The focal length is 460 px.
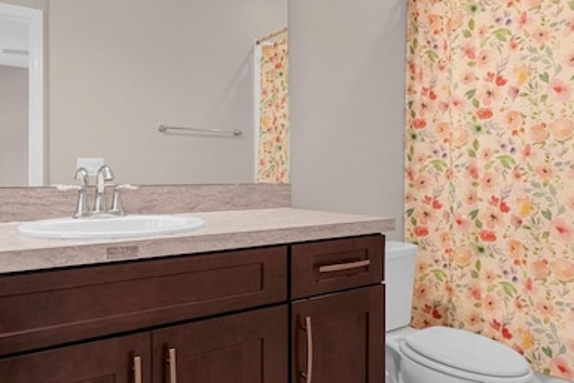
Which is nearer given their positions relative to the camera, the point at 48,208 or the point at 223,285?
the point at 223,285

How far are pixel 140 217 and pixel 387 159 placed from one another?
130 centimetres

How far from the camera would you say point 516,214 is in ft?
6.57

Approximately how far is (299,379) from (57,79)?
119 cm

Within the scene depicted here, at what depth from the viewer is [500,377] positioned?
1546 millimetres

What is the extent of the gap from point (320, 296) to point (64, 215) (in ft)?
2.79

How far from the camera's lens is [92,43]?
4.96ft

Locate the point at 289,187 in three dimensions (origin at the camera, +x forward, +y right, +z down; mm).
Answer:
(1973, 5, -17)

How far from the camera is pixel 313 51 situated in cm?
200

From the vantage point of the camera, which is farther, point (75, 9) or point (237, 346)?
point (75, 9)

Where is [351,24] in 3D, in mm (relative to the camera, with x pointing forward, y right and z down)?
(2112, 288, -759)

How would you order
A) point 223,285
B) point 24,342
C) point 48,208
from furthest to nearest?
point 48,208 → point 223,285 → point 24,342

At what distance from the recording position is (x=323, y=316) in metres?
1.36

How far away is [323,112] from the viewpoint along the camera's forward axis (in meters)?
2.04

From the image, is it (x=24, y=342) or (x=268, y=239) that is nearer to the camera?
(x=24, y=342)

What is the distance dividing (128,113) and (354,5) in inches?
46.0

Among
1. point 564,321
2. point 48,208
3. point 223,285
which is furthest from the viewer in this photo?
point 564,321

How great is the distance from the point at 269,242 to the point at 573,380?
1434 millimetres

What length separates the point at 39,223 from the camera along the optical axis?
1.22 meters

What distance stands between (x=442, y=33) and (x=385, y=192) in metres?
0.80

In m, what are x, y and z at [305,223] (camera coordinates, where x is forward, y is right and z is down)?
(1.37, 0.05, 0.09)

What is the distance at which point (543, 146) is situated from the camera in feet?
6.26

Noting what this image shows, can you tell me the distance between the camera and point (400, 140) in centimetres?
236
